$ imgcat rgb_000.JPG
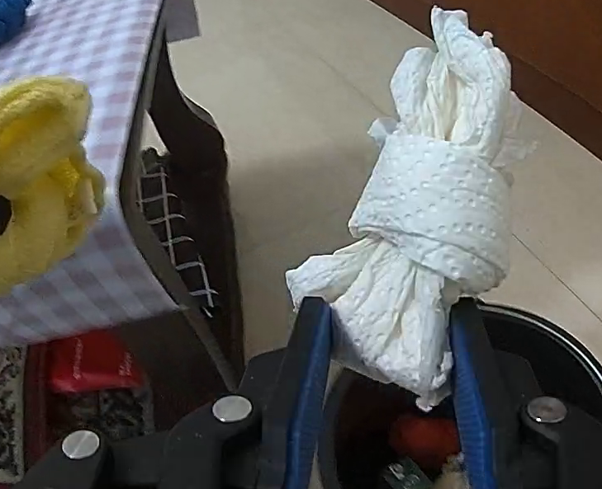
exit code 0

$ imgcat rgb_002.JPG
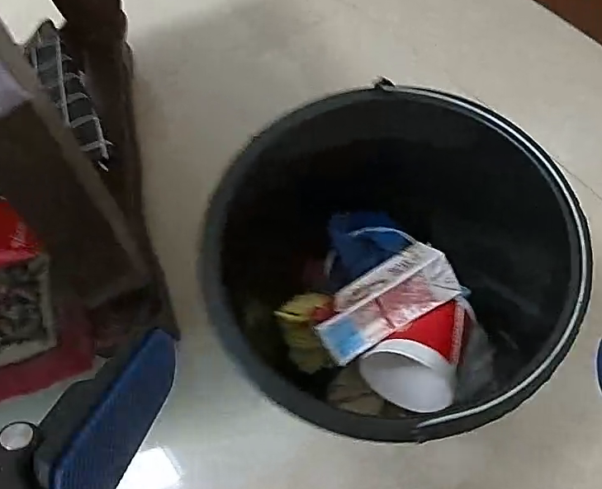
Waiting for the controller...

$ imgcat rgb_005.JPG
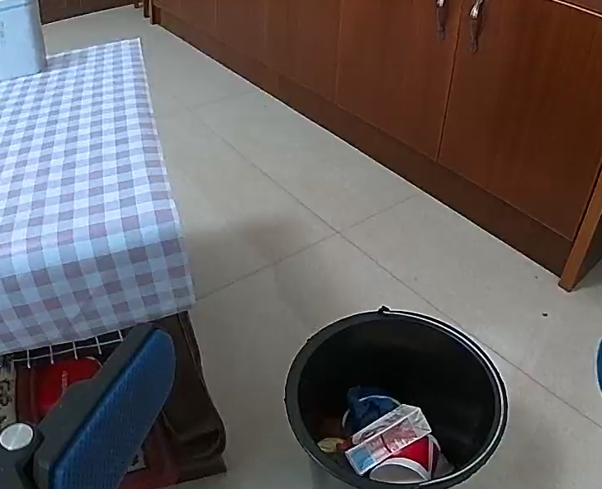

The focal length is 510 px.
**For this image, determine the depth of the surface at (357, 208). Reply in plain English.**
It's roughly 46.3 in from the lens.

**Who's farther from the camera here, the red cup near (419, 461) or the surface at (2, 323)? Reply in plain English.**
Farther: the red cup near (419, 461)

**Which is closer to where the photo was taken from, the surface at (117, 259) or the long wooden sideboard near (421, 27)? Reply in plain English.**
The closer one is the surface at (117, 259).

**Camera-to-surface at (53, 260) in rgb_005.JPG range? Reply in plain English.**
I'd estimate 14.9 in.

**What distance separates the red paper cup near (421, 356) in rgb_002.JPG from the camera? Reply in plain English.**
Approximately 13.3 in.

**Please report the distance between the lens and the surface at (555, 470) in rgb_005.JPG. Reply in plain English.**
Roughly 25.6 in from the viewpoint.

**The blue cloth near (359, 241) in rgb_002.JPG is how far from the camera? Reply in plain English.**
16.0 in or so.

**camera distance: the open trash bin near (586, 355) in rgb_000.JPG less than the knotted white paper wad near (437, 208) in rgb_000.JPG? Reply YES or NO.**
NO.

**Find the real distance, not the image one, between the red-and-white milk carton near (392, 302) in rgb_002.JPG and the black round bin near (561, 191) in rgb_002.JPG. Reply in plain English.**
Approximately 5.7 in.

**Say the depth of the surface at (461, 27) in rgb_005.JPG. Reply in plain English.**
Approximately 36.1 in.

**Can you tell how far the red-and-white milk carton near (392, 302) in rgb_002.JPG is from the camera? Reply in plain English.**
Depth: 14.4 in.

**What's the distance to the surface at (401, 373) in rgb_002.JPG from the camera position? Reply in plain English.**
Roughly 14.1 in.

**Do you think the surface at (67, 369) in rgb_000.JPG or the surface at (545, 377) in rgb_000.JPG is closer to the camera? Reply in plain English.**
The surface at (545, 377) in rgb_000.JPG is closer to the camera.

